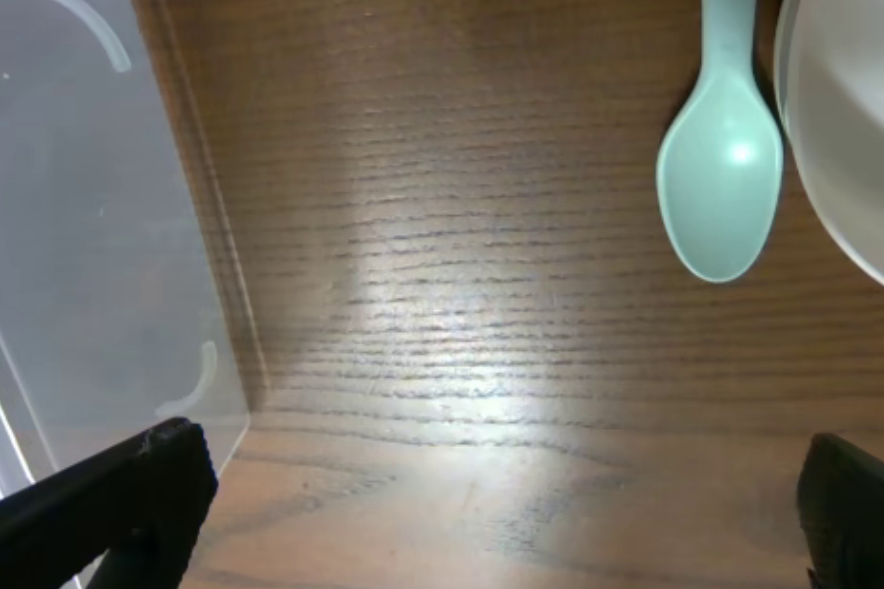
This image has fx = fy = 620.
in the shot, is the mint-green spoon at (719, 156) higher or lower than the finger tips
higher

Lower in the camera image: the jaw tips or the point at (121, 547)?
the point at (121, 547)

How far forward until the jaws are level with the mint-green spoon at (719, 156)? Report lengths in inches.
3.5 inches

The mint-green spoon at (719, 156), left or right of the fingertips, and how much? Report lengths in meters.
0.059 meters to the right

